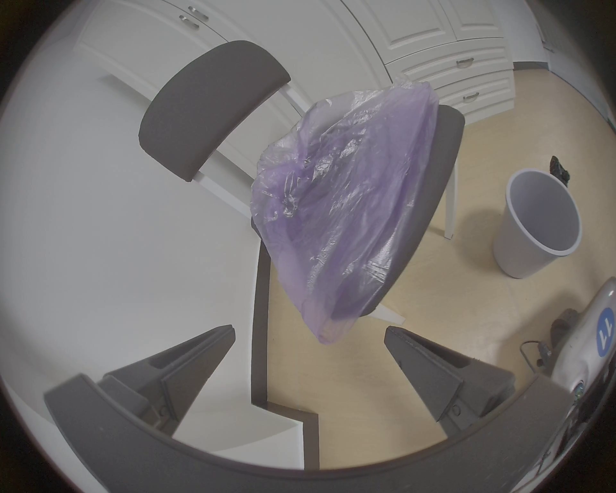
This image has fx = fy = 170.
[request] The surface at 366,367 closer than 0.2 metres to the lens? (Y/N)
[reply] N
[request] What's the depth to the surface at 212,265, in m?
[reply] 0.700 metres
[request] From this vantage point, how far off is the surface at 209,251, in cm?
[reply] 71.0 centimetres
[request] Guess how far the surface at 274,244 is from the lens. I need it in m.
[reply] 0.223 metres
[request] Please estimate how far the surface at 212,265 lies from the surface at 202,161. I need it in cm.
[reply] 51.7 centimetres
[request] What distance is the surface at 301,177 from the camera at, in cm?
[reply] 25.7 centimetres
